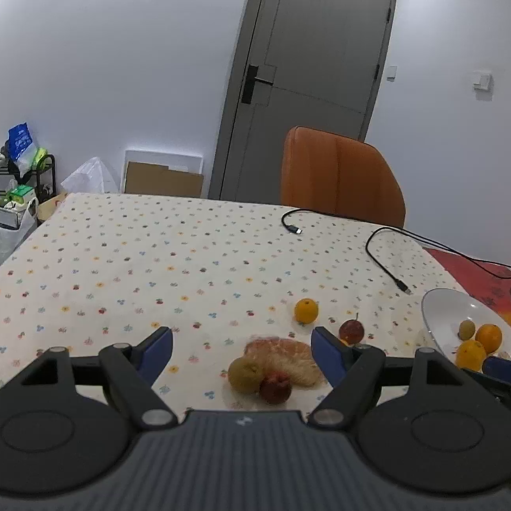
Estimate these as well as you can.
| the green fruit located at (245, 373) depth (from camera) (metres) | 0.20 |
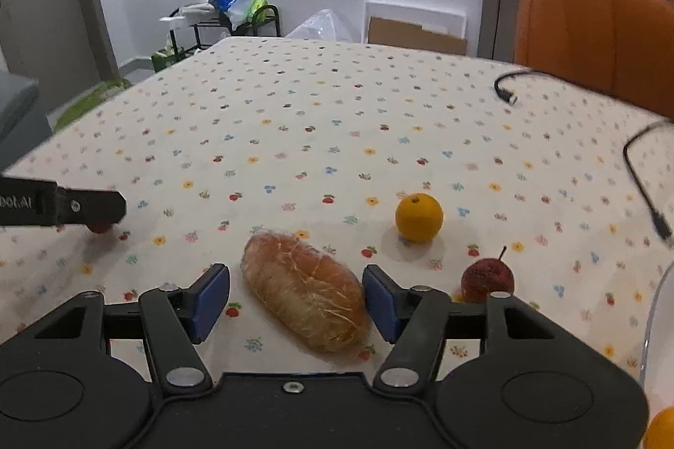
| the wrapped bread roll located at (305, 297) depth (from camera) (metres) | 0.15 |
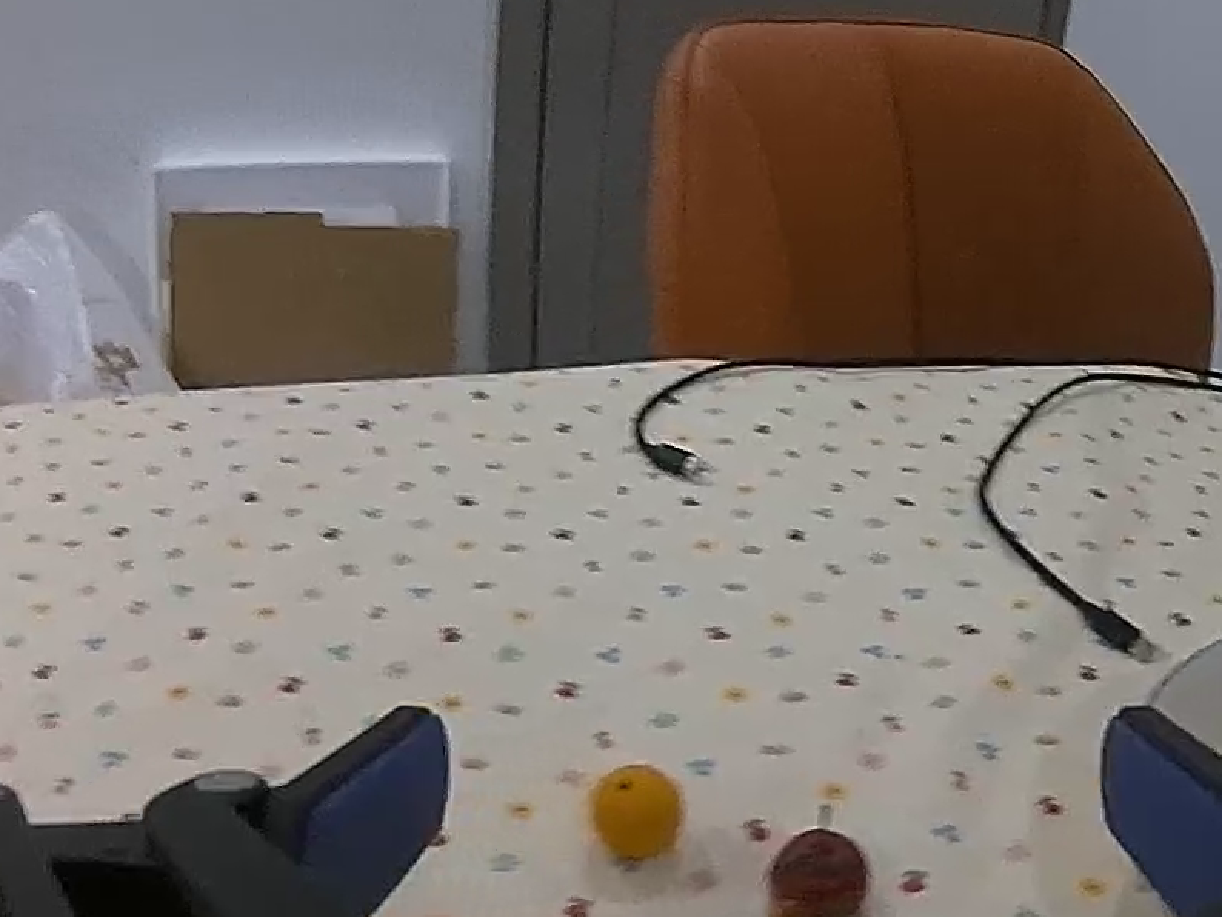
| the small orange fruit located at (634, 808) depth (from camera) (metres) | 0.29 |
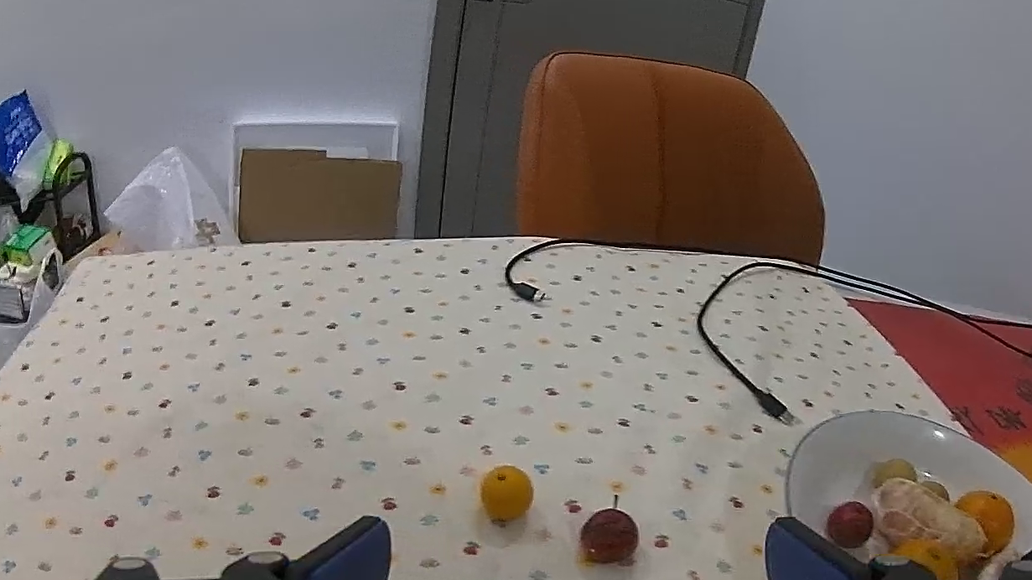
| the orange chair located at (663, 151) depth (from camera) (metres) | 0.72 |
